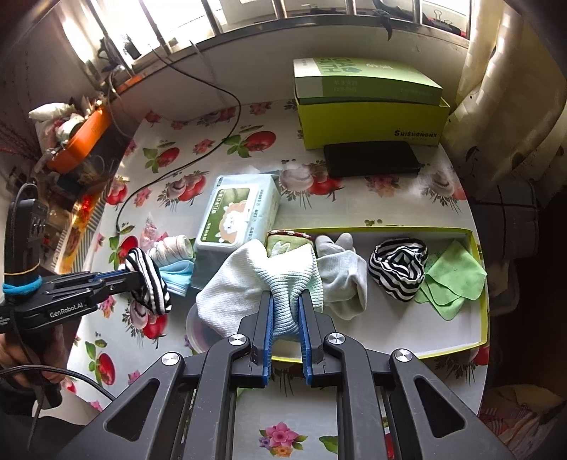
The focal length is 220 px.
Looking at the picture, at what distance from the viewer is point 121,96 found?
1.304 feet

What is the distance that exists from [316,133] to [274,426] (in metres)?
0.44

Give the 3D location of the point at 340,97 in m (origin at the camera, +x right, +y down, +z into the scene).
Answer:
(0.087, -0.215, 0.269)

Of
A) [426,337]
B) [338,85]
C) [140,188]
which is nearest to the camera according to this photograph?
[426,337]

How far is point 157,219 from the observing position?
37.7cm

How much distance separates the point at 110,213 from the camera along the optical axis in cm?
41.1

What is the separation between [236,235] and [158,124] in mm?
513

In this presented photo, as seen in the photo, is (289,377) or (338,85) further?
(338,85)

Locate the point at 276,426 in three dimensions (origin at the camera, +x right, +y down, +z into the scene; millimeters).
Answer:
(-8, 229, 196)

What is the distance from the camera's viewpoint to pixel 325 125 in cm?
32.0

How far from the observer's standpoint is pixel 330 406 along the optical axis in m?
0.20

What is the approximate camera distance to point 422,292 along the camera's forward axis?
226 millimetres

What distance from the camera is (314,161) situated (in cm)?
35.7

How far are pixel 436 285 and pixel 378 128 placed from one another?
26.8 cm

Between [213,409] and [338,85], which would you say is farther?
[338,85]

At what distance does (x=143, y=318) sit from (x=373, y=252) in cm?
36.6

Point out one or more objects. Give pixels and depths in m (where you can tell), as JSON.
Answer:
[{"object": "striped sock", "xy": [397, 268], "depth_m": 0.218}, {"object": "green towel roll", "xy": [279, 243], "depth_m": 0.249}, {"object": "green box", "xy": [368, 106], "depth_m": 0.276}, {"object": "yellow-edged tray", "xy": [484, 301]}, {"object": "grey sock", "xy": [342, 280], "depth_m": 0.211}, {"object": "black case", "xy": [372, 159], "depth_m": 0.324}]

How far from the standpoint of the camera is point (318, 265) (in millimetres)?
239
